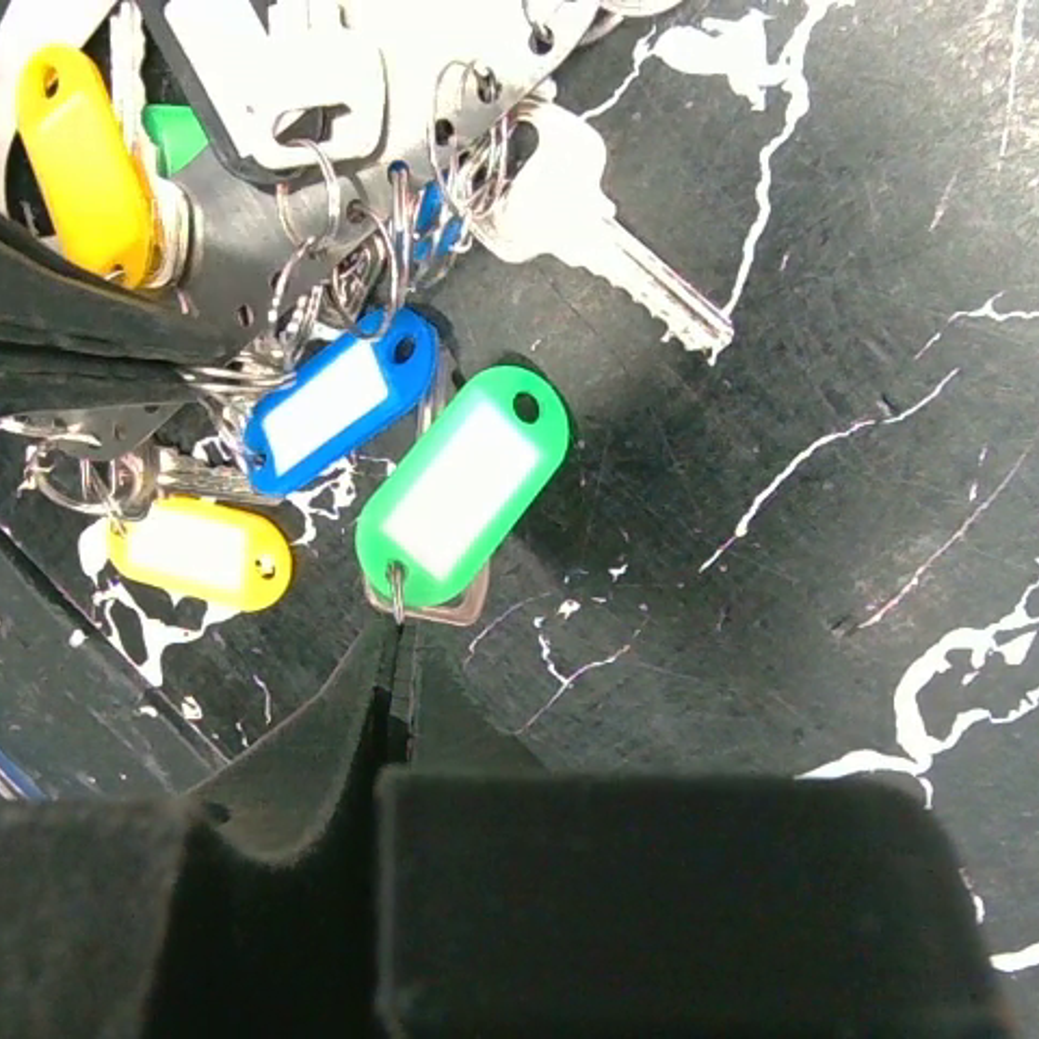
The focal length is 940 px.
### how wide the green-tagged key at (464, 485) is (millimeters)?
Probably around 21 millimeters.

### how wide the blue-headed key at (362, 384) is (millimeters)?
Probably around 19 millimeters.

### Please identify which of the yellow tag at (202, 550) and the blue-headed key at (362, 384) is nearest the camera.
The blue-headed key.

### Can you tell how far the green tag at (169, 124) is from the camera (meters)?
The green tag at (169, 124) sits about 0.171 meters away.

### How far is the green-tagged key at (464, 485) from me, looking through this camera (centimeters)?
15.9 centimeters, roughly.

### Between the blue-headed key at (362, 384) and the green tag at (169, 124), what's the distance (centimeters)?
I'd say 5.9 centimeters.

